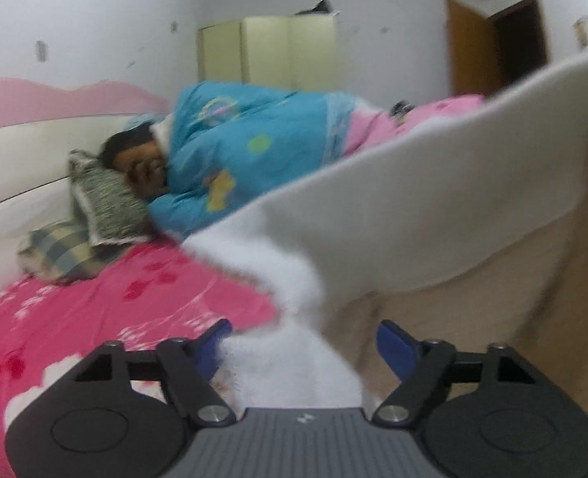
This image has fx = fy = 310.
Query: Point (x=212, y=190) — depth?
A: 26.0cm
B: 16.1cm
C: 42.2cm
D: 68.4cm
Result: D
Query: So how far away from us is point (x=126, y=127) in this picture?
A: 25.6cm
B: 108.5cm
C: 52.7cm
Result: B
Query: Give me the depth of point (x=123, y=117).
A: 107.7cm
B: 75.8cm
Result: A
